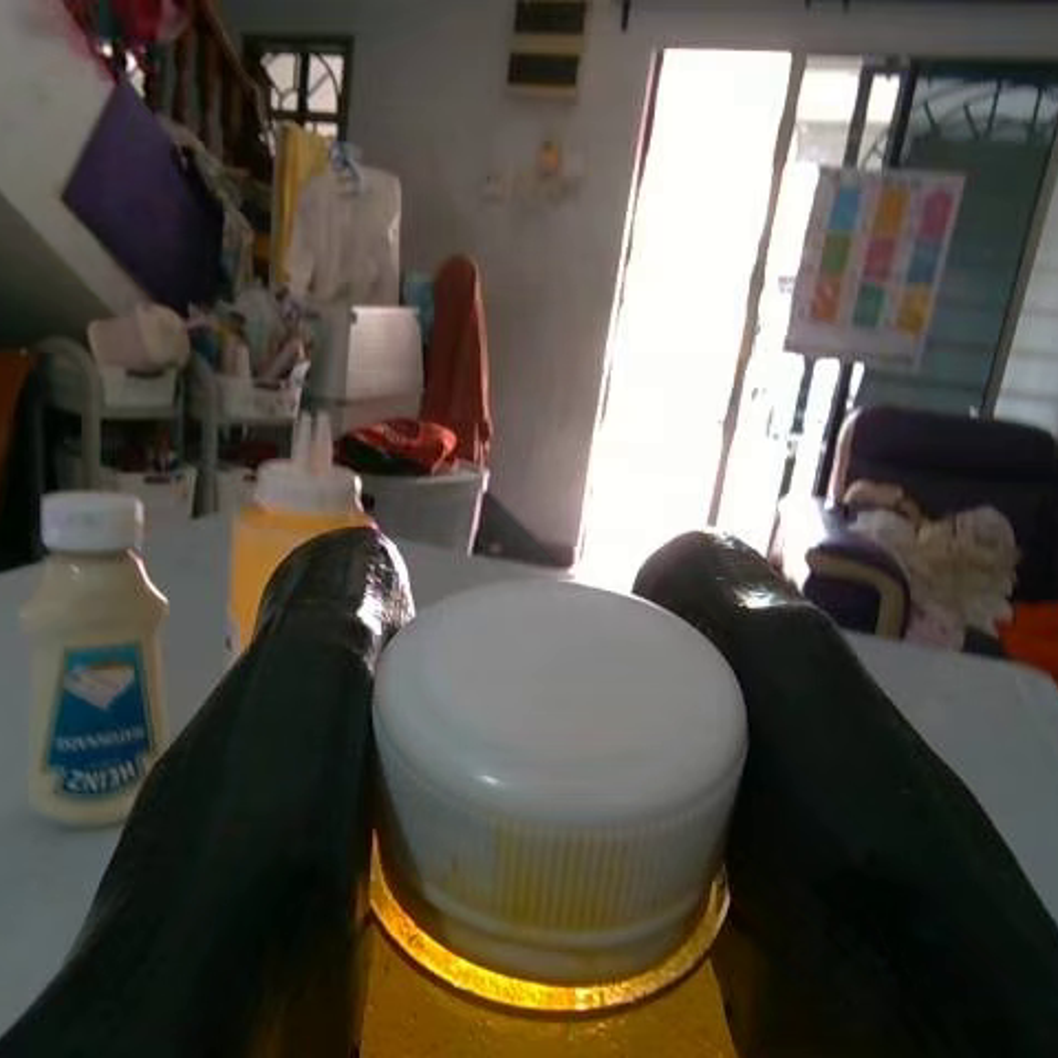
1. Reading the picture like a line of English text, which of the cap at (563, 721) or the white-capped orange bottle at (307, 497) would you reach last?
The cap
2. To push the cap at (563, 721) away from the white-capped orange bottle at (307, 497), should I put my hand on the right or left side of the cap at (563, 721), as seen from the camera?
Left
